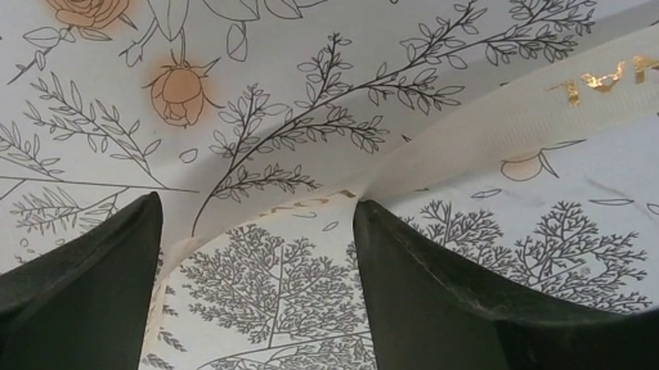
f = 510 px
- fingertips to the patterned cloth at 234,31: 5 cm
